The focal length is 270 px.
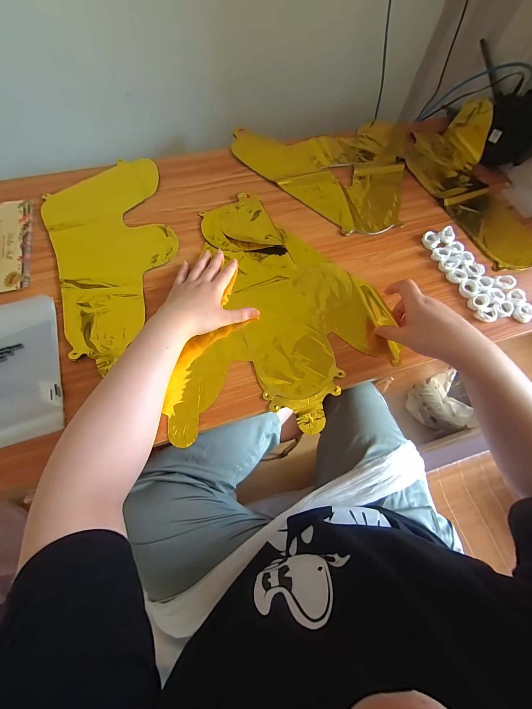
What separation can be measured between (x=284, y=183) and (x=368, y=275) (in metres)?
0.259

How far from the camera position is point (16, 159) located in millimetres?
726

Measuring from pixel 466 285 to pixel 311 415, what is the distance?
351 mm

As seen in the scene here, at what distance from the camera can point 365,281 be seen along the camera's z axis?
447 mm

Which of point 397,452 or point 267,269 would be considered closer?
point 267,269

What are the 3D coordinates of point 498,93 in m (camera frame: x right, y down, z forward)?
(0.464, -0.522, 0.534)

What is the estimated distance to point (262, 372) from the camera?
0.386 meters

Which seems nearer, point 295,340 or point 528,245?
point 295,340

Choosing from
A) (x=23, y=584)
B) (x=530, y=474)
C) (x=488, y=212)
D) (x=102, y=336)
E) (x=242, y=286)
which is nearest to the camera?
(x=23, y=584)

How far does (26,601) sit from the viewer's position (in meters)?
0.218

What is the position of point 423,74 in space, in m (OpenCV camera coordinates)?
(0.408, -0.723, 0.690)

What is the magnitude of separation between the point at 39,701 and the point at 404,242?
2.224 ft

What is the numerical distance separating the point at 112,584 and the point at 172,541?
220 mm

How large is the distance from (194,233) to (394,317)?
36.8cm

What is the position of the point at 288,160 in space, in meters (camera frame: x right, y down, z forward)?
(0.047, -0.405, 0.557)

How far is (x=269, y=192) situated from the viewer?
52.3 centimetres

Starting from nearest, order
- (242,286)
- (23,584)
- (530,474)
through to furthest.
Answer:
1. (23,584)
2. (530,474)
3. (242,286)

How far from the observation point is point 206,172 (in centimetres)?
53.6

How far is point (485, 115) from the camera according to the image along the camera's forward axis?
1.901 ft

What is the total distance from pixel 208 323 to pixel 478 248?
50.6 centimetres

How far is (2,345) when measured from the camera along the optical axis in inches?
14.90

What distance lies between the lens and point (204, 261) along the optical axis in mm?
446

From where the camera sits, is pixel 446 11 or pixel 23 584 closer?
pixel 23 584
